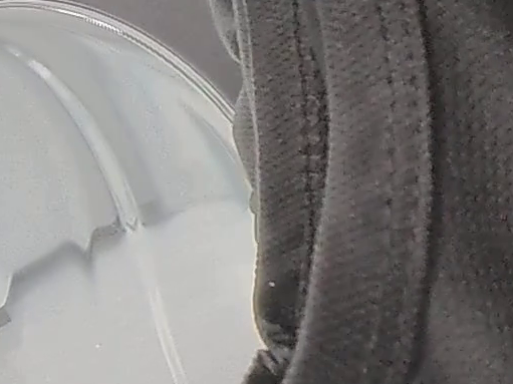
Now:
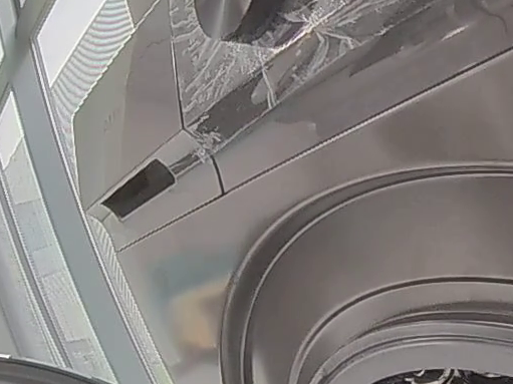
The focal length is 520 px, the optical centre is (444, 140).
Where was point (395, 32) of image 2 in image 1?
out of view
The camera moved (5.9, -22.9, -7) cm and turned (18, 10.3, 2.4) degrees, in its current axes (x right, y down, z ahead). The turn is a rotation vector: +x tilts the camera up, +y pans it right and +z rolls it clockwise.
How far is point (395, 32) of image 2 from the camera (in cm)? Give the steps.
Same point in image 1: out of view, so can't triangulate
Depth ≈ 17.7 cm
